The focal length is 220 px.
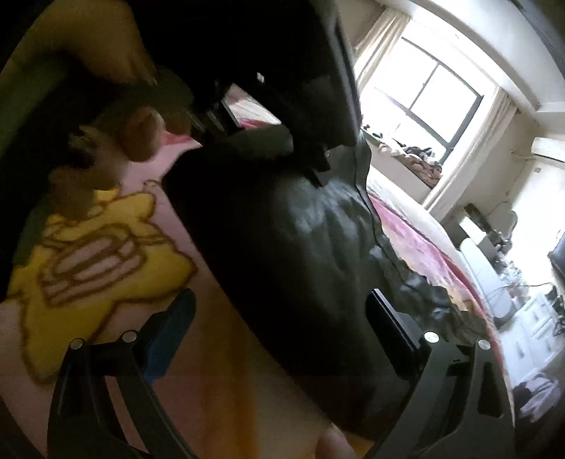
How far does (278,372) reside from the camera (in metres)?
0.126

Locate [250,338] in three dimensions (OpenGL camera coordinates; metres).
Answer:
(-0.022, -0.075, -0.138)

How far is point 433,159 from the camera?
7.098ft

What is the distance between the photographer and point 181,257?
0.162 m

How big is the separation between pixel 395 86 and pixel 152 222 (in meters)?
3.523

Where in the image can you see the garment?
(299, 248)

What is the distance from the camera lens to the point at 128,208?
0.531 feet

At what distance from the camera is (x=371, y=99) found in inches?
98.40

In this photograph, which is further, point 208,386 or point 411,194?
point 411,194

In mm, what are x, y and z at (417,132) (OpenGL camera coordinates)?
(2009, 1465, -2472)

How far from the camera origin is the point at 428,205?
2215 mm

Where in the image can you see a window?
(423, 91)

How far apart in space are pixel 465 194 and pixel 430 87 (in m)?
1.688

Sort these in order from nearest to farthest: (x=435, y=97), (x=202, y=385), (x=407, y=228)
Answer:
(x=202, y=385) → (x=407, y=228) → (x=435, y=97)

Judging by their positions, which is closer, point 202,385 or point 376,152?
point 202,385

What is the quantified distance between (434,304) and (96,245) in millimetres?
364

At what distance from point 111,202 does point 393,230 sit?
0.563 metres

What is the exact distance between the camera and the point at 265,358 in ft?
0.428

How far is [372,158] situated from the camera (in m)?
2.449
